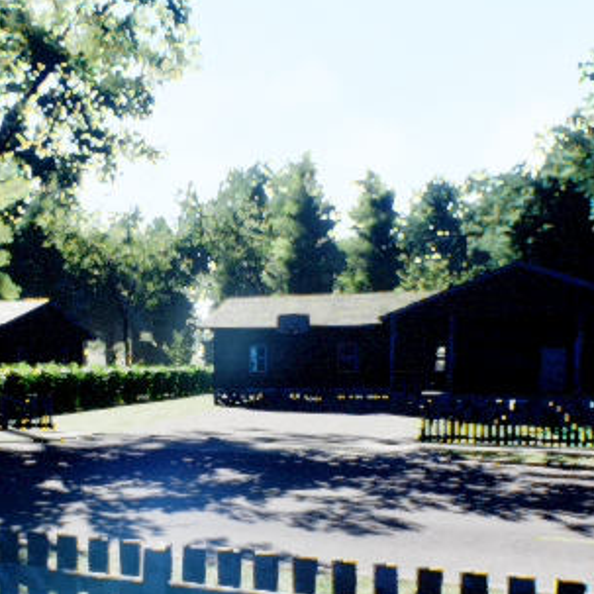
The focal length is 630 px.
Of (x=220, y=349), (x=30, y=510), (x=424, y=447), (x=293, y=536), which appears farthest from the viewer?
(x=220, y=349)

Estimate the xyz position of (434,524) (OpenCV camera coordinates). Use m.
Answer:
(1.94, 3.26, 8.87)

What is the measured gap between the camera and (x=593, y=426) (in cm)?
1766

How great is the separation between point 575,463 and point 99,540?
13.6 m

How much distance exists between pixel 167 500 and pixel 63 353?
38.2m

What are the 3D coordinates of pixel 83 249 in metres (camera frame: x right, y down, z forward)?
(-25.75, -5.47, 74.68)

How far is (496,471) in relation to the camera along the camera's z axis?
13654mm

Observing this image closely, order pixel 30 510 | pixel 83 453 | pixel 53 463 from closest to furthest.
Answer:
pixel 30 510
pixel 53 463
pixel 83 453

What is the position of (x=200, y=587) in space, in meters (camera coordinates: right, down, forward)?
(-0.48, 1.49, 2.99)

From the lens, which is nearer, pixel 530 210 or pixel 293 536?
pixel 293 536

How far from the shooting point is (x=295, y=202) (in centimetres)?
6922

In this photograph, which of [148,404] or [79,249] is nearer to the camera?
[148,404]

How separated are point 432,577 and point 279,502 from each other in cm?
747

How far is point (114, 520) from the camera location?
27.9ft

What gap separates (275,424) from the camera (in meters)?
24.4

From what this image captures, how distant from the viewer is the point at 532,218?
47248mm

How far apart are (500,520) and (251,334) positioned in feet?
90.0

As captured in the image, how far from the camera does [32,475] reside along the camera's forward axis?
11925mm

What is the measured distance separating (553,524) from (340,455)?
6932 millimetres

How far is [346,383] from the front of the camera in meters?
34.9

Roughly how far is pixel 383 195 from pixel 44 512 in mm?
67203

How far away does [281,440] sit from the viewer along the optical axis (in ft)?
62.2

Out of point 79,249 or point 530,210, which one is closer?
point 530,210
